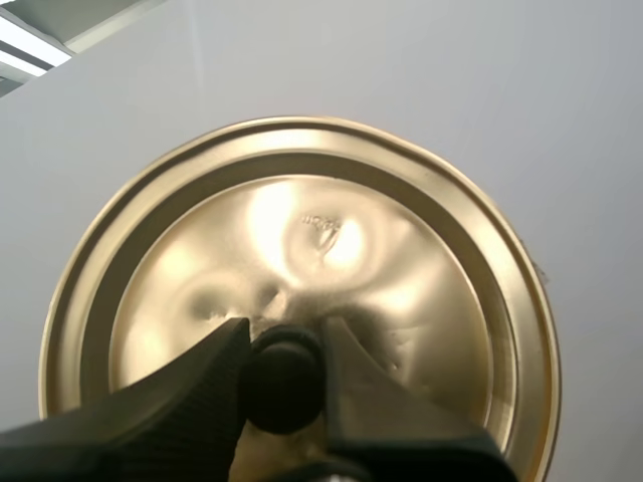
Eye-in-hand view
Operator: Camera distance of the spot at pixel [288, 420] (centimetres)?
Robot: 10.9 centimeters
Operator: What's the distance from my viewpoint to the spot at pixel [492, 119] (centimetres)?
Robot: 29.8 centimeters
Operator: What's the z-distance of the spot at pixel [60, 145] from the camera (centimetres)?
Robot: 29.6 centimeters
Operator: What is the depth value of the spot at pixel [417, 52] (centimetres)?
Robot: 30.3 centimeters
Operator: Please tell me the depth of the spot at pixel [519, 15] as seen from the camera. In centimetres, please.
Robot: 30.4 centimeters
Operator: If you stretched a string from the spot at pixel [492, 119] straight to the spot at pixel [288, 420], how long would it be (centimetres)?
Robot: 27.3 centimeters
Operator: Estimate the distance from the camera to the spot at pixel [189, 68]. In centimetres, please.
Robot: 30.2 centimeters
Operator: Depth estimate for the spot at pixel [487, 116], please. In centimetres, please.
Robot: 29.8 centimeters
